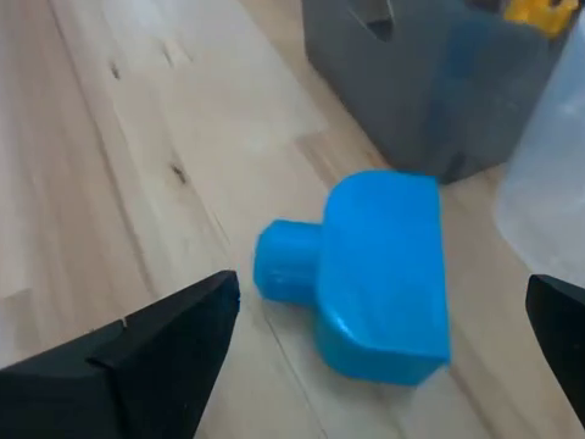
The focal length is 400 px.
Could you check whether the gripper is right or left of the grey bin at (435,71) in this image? Left
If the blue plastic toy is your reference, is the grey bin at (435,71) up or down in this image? Up
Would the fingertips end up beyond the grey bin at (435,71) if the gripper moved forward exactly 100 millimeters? Yes
